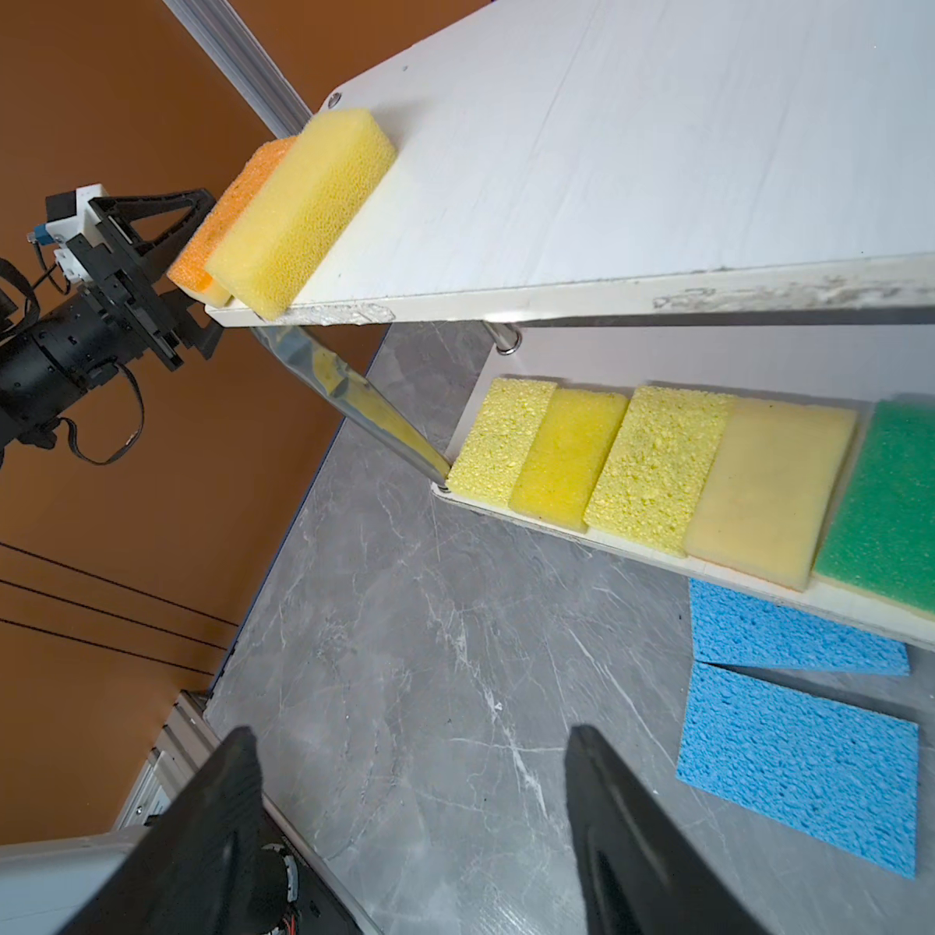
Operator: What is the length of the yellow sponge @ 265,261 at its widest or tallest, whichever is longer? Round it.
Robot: around 0.11 m
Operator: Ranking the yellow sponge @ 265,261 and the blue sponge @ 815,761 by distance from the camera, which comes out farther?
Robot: the blue sponge
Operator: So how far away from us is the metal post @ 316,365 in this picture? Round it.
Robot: around 0.40 m
